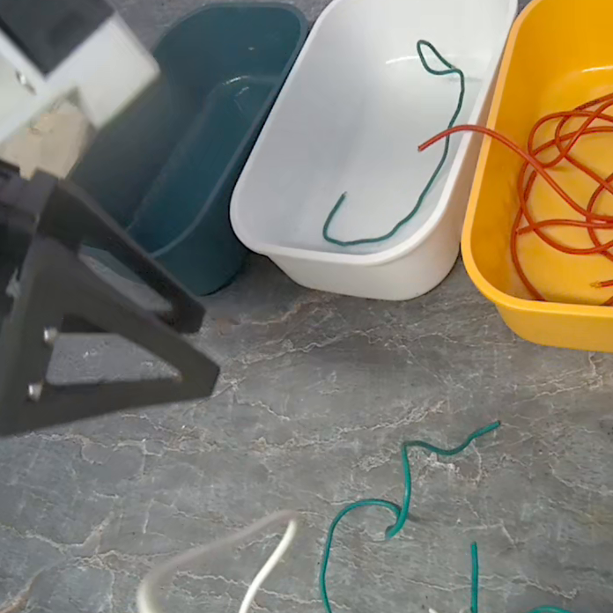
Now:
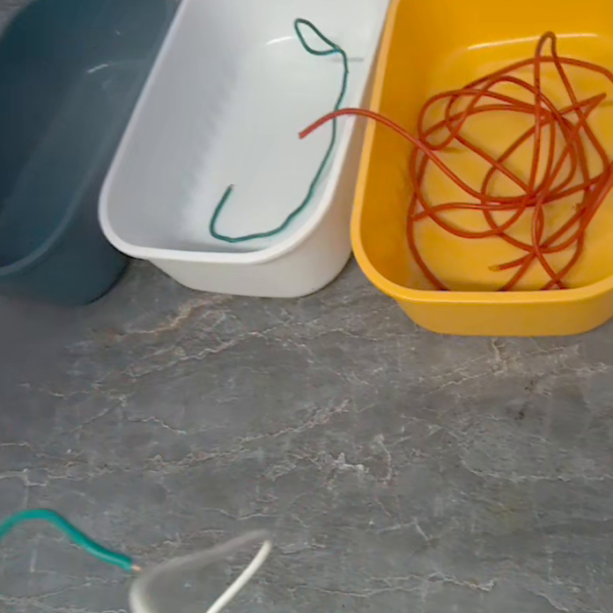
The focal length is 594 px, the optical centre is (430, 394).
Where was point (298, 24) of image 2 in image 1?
[420, 45]
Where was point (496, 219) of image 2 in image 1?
[600, 237]
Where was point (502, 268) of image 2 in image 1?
[604, 285]
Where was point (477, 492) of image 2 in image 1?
[566, 502]
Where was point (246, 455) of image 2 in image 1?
[342, 445]
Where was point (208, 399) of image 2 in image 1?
[311, 389]
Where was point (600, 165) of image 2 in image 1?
out of view
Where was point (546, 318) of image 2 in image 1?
out of view
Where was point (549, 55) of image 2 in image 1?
out of view
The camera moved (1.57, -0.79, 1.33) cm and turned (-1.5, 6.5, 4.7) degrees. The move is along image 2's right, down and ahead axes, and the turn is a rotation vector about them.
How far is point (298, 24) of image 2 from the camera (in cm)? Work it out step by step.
Match in image 1: (420, 45)
Lens distortion: small, but non-square pixels can throw off triangulation
Depth ≈ 46.5 cm
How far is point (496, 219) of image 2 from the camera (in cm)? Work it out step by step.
Match in image 1: (600, 237)
Lens distortion: small, but non-square pixels can throw off triangulation
Depth ≈ 37.8 cm
